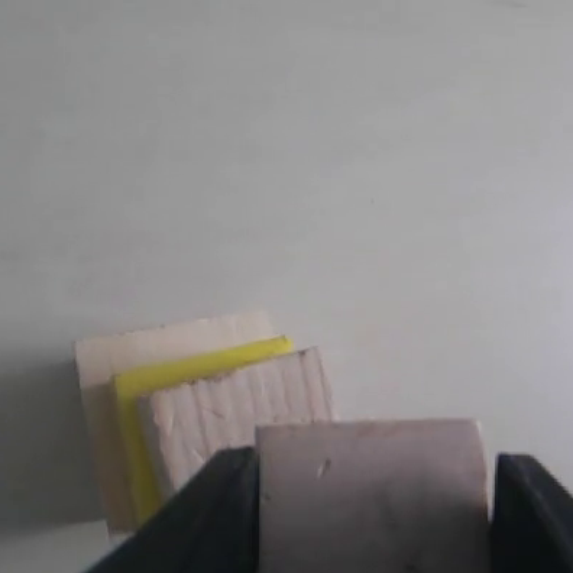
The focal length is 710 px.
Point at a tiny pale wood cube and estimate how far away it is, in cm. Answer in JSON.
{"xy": [198, 418], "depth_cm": 19.3}
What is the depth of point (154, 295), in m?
0.376
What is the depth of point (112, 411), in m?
0.284
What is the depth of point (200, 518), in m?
0.090
